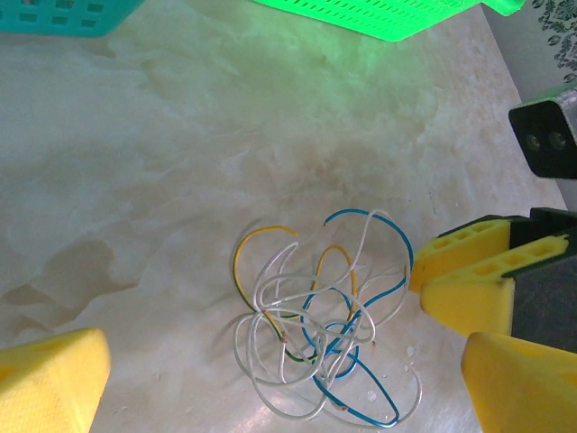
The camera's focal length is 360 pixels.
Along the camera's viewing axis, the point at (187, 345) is 6 inches out.
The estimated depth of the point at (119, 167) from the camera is 6 inches.
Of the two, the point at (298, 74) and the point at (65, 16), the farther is the point at (298, 74).
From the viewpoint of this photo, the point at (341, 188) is 9 inches away.
